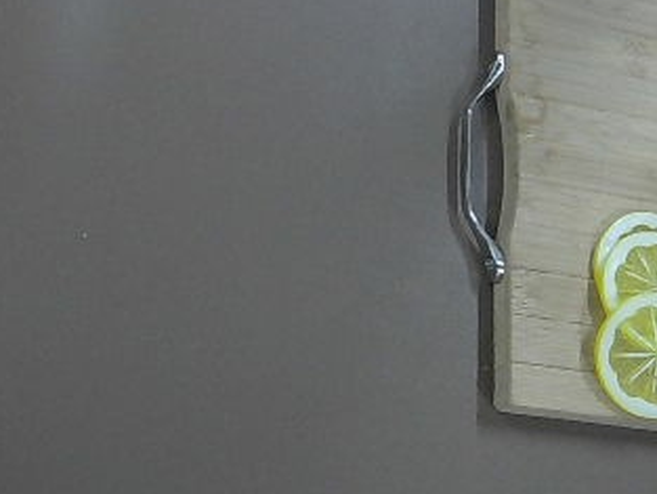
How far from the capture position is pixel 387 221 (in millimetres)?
458

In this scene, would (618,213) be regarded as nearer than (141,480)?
No

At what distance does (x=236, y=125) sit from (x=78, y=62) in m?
0.07

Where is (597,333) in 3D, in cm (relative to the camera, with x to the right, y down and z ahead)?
(12.2, 3.9, 44.7)

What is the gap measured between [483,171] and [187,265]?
0.506 feet

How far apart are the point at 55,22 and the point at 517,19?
224 millimetres

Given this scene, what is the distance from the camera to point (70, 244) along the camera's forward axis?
0.41 m

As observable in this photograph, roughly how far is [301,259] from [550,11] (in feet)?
0.61

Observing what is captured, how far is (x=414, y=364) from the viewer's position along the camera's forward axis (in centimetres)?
44.1

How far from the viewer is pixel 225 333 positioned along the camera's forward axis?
41.9 centimetres

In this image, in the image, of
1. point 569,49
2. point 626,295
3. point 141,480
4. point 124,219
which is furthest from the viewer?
point 569,49

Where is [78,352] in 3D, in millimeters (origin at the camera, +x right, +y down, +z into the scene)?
(-103, 43, 398)

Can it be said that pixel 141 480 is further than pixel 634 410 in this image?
No

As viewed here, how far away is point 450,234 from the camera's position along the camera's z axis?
0.47 metres

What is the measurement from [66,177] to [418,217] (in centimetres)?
16.3

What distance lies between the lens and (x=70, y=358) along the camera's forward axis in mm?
396

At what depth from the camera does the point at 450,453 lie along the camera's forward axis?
0.43 m

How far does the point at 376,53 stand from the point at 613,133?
0.12m

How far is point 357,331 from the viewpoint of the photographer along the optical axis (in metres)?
0.44

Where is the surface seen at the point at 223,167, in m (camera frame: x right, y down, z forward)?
(-0.048, -0.036, 0.441)

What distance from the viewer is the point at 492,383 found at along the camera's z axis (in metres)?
0.45

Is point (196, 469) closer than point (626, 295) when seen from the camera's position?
Yes

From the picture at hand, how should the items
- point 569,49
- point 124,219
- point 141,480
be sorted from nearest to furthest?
point 141,480 → point 124,219 → point 569,49
